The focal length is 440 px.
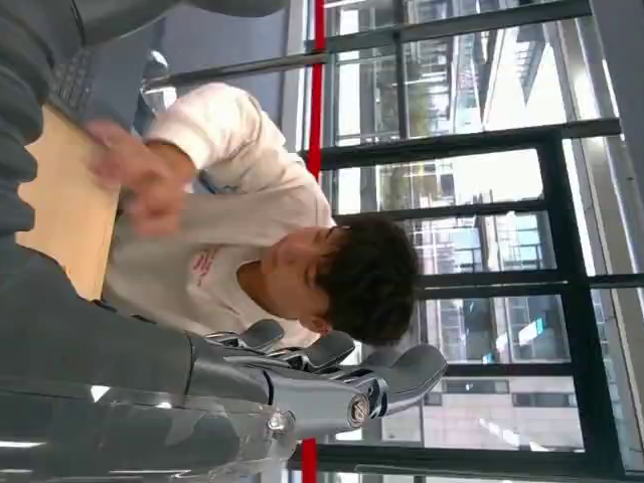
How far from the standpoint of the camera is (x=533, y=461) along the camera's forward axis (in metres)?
3.10

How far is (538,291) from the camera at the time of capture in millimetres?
3518

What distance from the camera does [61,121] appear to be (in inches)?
26.60

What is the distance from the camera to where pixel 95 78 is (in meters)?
0.74

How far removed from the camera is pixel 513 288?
3.57m

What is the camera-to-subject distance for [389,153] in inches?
169.75

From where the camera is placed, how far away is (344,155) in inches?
173.41

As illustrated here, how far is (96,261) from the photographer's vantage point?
28.46 inches

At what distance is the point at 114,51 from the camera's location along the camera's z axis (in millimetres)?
802
